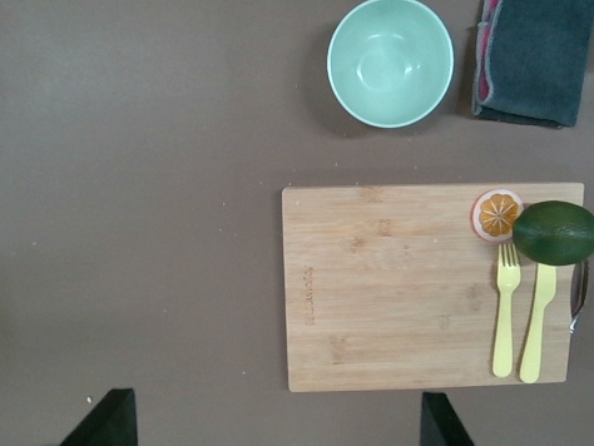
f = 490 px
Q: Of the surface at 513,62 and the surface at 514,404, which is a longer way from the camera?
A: Looks like the surface at 514,404.
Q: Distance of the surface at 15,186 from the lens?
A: Roughly 0.538 m.
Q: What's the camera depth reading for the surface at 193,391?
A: Looks like 0.580 m.
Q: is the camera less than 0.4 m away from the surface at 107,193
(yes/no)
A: no
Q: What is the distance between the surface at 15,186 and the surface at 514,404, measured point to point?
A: roughly 0.631 m
